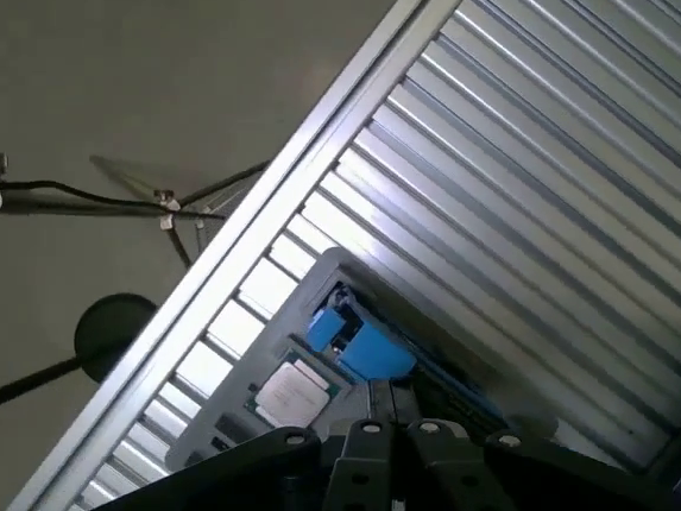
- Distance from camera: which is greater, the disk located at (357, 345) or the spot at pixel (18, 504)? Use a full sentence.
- Of the disk located at (357, 345) and the spot at pixel (18, 504), the one farther from the camera is the spot at pixel (18, 504).
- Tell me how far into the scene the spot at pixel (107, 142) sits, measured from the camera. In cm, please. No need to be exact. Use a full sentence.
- Measured from the camera, the spot at pixel (107, 142) is 117 cm away.
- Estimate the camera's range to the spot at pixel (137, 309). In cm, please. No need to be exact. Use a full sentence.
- Measured from the camera, the spot at pixel (137, 309) is 111 cm away.
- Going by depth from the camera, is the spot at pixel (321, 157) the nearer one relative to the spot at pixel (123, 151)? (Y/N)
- Y
